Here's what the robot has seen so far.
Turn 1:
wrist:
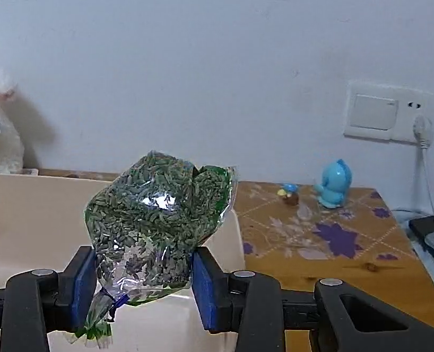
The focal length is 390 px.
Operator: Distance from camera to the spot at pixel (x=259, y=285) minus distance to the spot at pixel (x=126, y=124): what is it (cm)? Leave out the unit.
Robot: -51.7
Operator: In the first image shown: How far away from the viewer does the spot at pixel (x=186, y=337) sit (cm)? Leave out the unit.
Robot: 34.5
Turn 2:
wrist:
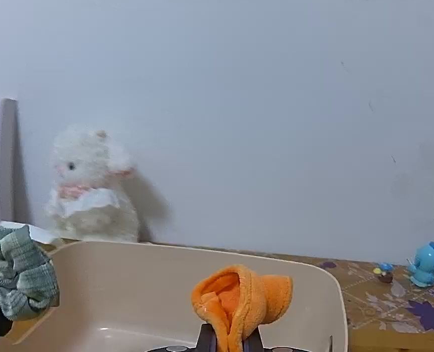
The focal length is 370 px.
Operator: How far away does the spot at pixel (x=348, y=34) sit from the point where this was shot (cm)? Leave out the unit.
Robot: 53.3
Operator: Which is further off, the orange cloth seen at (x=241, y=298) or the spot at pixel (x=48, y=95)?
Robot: spot at pixel (x=48, y=95)
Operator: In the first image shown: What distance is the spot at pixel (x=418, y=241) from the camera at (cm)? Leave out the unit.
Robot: 60.9
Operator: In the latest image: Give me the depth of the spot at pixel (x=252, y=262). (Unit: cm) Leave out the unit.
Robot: 36.2
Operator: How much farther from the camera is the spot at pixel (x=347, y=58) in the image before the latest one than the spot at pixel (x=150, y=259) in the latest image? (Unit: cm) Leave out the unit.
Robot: 18.5
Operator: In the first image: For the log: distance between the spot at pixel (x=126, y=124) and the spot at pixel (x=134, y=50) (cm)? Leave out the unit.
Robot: 12.0
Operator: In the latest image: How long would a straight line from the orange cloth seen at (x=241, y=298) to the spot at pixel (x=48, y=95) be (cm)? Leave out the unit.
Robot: 67.2
